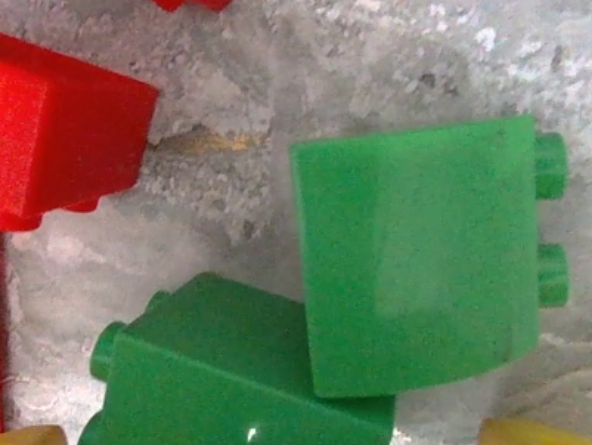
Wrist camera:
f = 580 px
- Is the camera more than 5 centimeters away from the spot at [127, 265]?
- yes
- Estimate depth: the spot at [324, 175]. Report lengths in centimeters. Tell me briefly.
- The depth of the spot at [324, 175] is 6.6 centimeters.
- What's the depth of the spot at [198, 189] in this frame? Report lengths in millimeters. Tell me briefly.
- The spot at [198, 189] appears at a camera distance of 103 millimeters.
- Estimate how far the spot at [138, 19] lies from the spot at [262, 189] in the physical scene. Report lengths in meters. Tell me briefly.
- distance from the spot at [262, 189] to the spot at [138, 19] is roughly 0.037 meters
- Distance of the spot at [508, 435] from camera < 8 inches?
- yes
